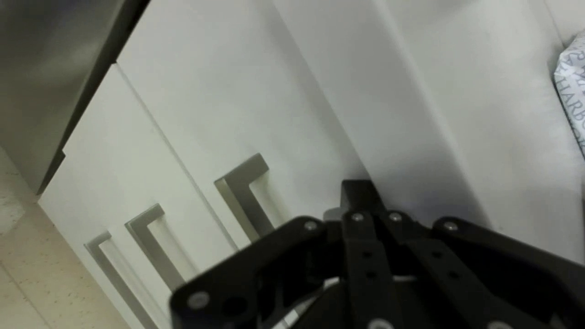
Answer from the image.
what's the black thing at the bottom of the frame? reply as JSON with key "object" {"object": "robot gripper"}
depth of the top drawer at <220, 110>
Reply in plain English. The camera is separated from the top drawer at <220, 110> by 212 millimeters.
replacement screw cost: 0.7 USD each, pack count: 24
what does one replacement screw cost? 0.7 USD
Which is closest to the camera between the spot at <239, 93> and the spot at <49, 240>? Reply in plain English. In this photo, of the spot at <239, 93> and the spot at <49, 240>, the one closer to the camera is the spot at <239, 93>.
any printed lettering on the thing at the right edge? Yes, it has printed lettering on it.
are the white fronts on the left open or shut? shut
